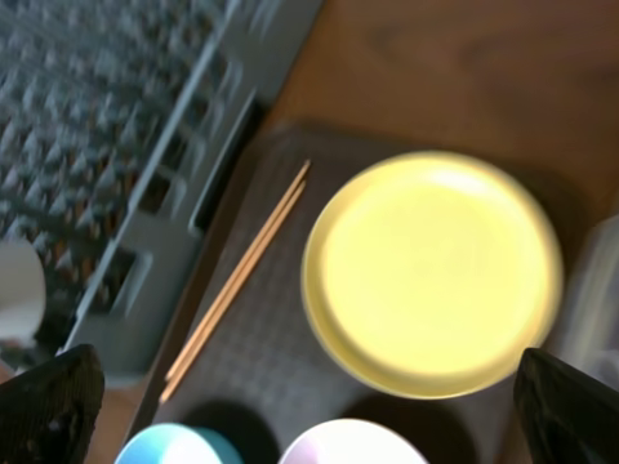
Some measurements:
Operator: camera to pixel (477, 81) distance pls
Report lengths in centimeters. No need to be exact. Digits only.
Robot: 37
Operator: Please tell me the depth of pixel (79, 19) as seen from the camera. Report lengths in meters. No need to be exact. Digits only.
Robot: 0.56
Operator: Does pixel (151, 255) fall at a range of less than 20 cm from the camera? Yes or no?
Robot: no
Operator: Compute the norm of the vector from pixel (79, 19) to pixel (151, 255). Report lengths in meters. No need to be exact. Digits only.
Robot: 0.40
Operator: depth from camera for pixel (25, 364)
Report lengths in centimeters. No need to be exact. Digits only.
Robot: 35
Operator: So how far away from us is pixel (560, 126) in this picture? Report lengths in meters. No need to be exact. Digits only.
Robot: 0.33
